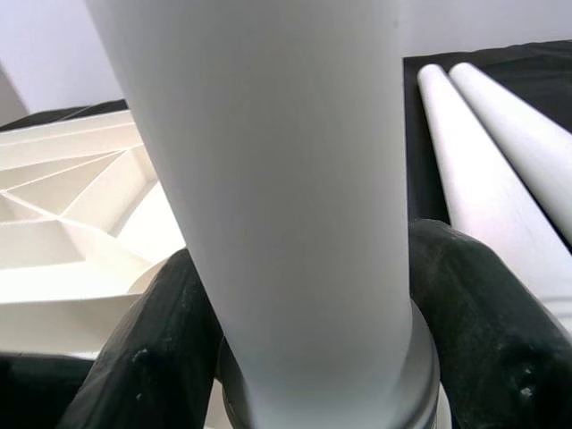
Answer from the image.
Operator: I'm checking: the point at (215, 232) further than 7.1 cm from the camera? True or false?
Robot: false
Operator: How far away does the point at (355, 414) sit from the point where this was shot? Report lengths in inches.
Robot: 2.5 in
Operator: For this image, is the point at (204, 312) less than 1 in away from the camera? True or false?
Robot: false
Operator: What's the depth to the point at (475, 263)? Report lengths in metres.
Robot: 0.064 m
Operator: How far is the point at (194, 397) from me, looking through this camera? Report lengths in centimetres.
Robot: 6.1 cm
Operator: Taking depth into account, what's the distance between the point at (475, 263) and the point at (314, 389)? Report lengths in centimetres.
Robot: 3.6 cm
